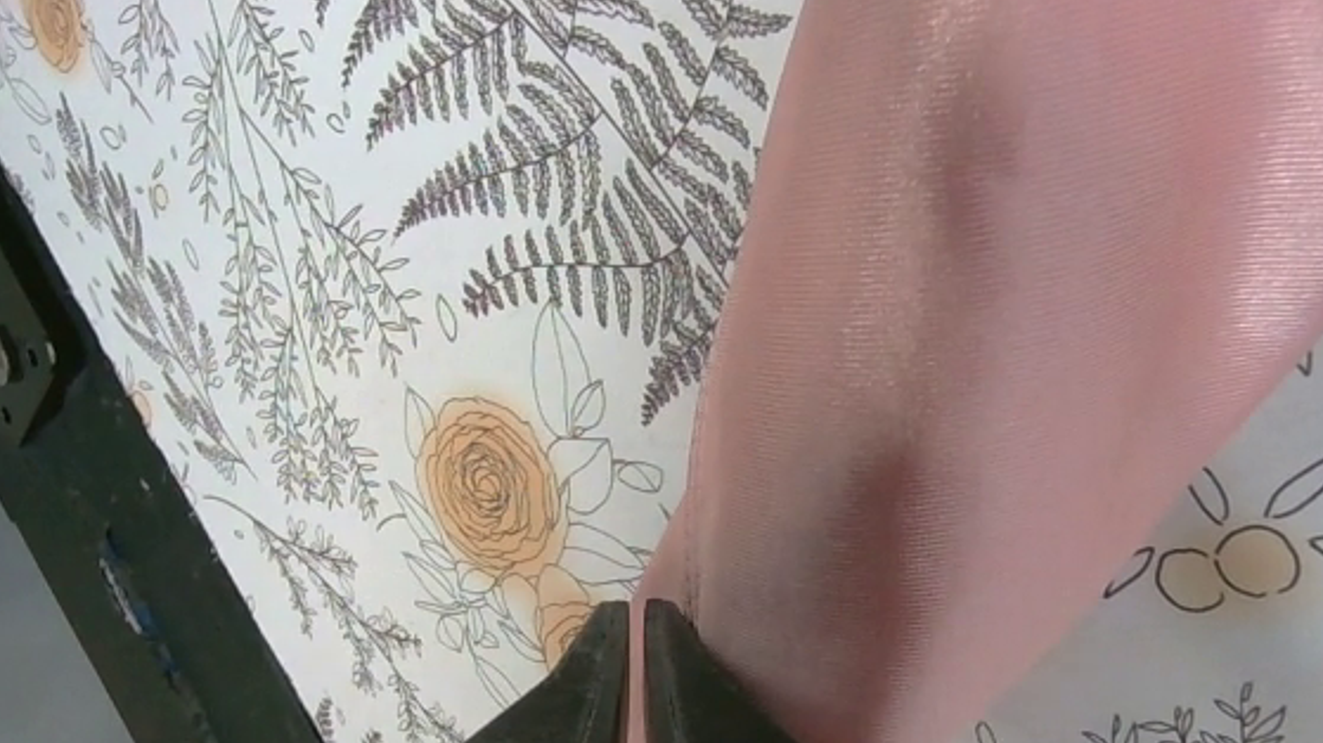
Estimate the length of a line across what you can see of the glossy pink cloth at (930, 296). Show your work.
Real size ~ 6.2 cm
Opposite edges: (744, 246), (1269, 388)
Apparent size = sqrt((1269 - 744)**2 + (388 - 246)**2) = 544 px
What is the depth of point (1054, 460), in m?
0.104
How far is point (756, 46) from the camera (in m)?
0.133
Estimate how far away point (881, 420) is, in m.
0.104
